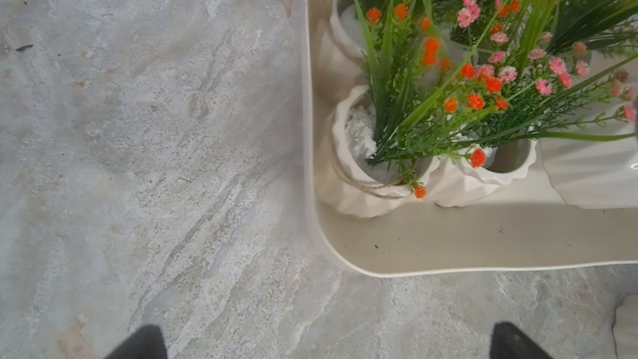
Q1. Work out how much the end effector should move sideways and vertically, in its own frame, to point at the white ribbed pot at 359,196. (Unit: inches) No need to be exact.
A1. right 1 and down 2

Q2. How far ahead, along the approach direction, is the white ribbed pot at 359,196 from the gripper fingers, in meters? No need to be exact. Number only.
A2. 0.14

